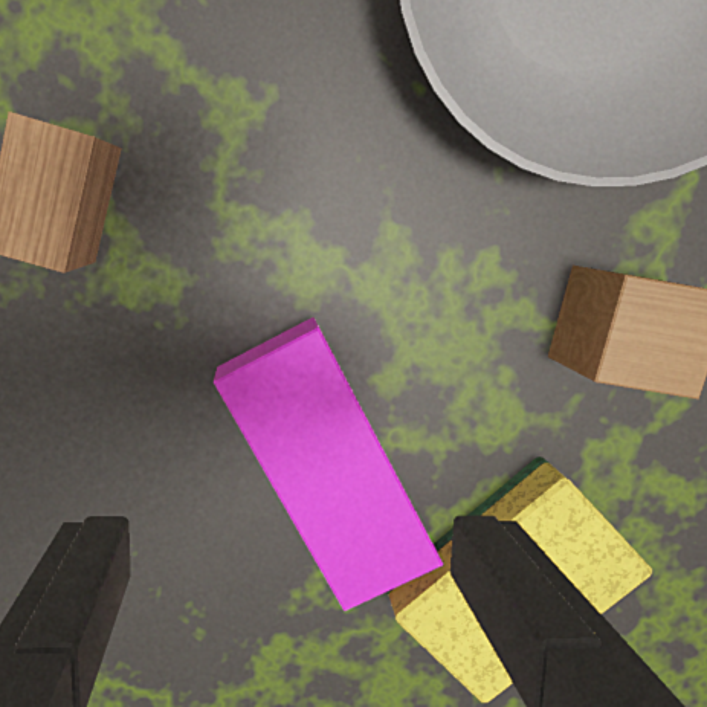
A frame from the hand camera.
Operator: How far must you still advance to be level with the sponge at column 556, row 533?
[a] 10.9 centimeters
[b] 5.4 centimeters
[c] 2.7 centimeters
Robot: a
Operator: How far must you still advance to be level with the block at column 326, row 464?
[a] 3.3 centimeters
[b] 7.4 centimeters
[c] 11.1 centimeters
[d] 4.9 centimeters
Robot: c
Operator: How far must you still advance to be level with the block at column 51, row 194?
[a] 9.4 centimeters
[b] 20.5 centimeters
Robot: a
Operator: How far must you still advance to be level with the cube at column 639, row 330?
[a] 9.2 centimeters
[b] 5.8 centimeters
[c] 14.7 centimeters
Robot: a
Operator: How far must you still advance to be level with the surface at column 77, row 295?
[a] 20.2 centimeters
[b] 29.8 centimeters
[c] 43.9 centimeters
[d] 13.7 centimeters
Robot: d
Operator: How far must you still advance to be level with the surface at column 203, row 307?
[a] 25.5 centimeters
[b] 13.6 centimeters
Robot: b
